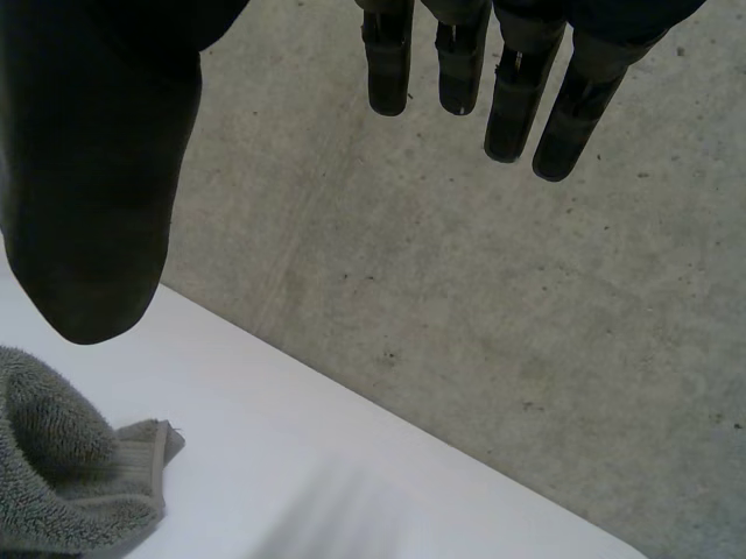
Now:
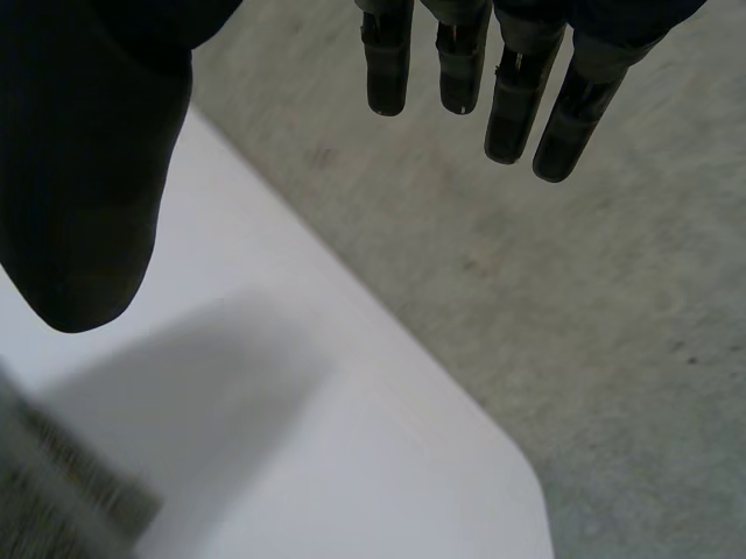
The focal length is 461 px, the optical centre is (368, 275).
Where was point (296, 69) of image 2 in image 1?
[297, 306]
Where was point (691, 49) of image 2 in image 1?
[578, 220]
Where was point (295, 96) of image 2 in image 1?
[302, 326]
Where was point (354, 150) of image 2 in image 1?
[361, 354]
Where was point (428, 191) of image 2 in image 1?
[430, 369]
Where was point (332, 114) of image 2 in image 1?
[335, 332]
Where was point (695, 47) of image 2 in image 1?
[580, 218]
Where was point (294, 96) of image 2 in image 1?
[301, 326]
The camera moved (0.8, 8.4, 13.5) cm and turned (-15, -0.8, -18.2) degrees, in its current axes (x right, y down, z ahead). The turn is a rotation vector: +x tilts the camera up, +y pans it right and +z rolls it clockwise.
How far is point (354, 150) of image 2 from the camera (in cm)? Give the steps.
In image 1: (361, 354)
Lens distortion: small
Corrected for the turn = (361, 354) rotated by (15, 0.8, 18.2) degrees = (362, 229)
Parallax in y = 229 - 150 = 79 px
Pixels from centre = 229 - 275 = -46 px
Depth = (focal length * move down - pixels from centre * move ahead) / parallax = (461 * 8.4 - (-46) * 13.5) / 79 = (3872.4 - (-621)) / 79 = 4493.4 / 79 = 56.9 cm
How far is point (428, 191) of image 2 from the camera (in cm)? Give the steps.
In image 1: (430, 369)
Lens distortion: small
Corrected for the turn = (430, 369) rotated by (15, 0.8, 18.2) degrees = (422, 264)
Parallax in y = 264 - 191 = 73 px
Pixels from centre = 264 - 275 = -11 px
Depth = (focal length * move down - pixels from centre * move ahead) / parallax = (461 * 8.4 - (-11) * 13.5) / 73 = (3872.4 - (-148.5)) / 73 = 4020.9 / 73 = 55.1 cm
